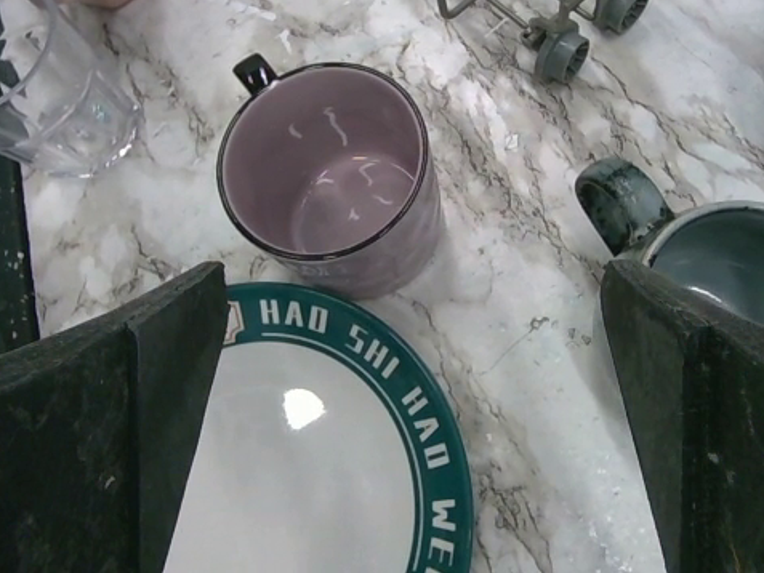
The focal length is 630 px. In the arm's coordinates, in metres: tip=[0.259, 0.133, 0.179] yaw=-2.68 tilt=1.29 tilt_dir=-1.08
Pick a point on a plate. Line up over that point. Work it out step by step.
Plate: at (332, 468)
Going straight down, the gripper lands at: (460, 371)
Gap right in the image ≈ -0.058 m
Gap up in the image ≈ -0.042 m
Image right, in the arm's axes = (cos(yaw), sin(yaw)) = (cos(-2.68), sin(-2.68)) = (-0.895, -0.445)
Image up, in the arm's axes = (-sin(yaw), cos(yaw)) = (0.445, -0.895)
Move = gap right × image right + gap up × image up = -0.058 × (-0.895, -0.445) + (-0.042) × (0.445, -0.895) = (0.033, 0.063) m
Goal = tip + move = (0.259, 0.133) + (0.033, 0.063) = (0.292, 0.196) m
Length of the move = √(0.033² + 0.063²) = 0.071 m
Lined up already (within 0.02 m)? 0.071 ≥ 0.02, so no
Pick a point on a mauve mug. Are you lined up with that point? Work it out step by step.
Mauve mug: at (324, 168)
Going straight down, the gripper lands at: (460, 371)
Gap right in the image ≈ -0.070 m
Gap up in the image ≈ 0.105 m
Image right, in the arm's axes = (cos(yaw), sin(yaw)) = (cos(-2.68), sin(-2.68)) = (-0.895, -0.445)
Image up, in the arm's axes = (-sin(yaw), cos(yaw)) = (0.445, -0.895)
Move = gap right × image right + gap up × image up = -0.070 × (-0.895, -0.445) + 0.105 × (0.445, -0.895) = (0.109, -0.063) m
Goal = tip + move = (0.259, 0.133) + (0.109, -0.063) = (0.368, 0.070) m
Length of the move = √(0.109² + (-0.063)²) = 0.126 m
Lined up (within 0.02 m)? 0.126 ≥ 0.02, so no
